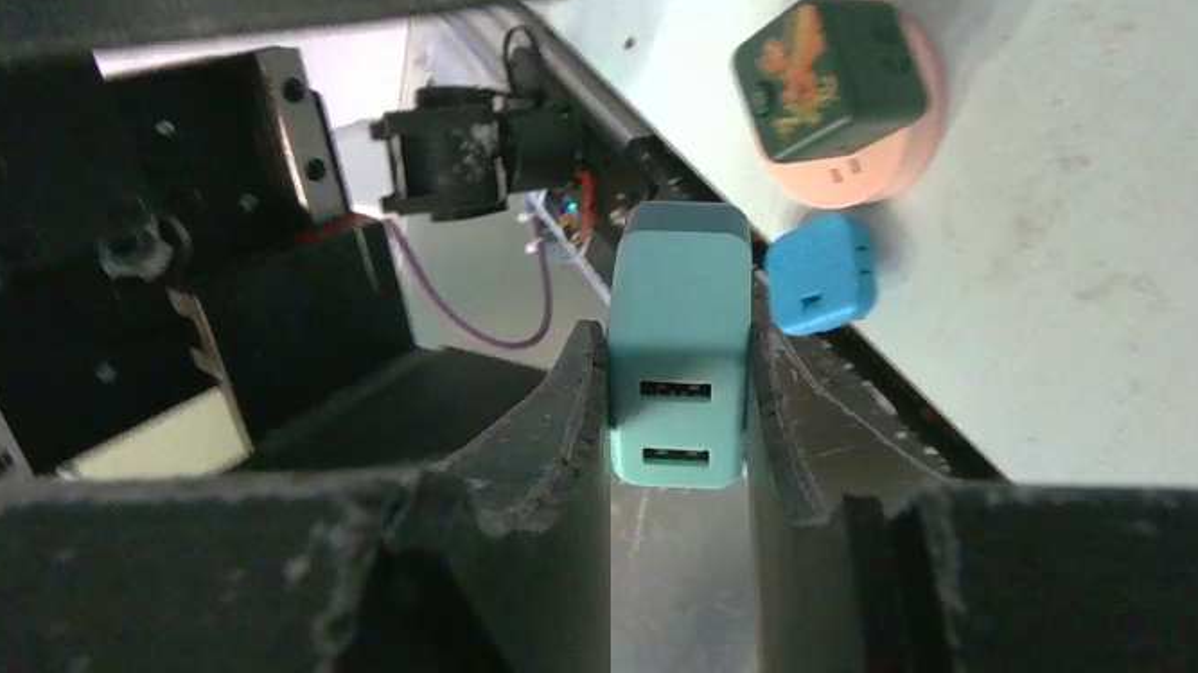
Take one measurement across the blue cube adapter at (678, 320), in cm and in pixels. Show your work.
Real size ≈ 5.6 cm
Edge pixels: (670, 485), (685, 204)
Size in the image = sqrt((685 - 670)^2 + (485 - 204)^2) = 281 px
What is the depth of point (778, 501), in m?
0.080
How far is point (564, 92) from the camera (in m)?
0.586
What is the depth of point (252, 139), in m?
0.185
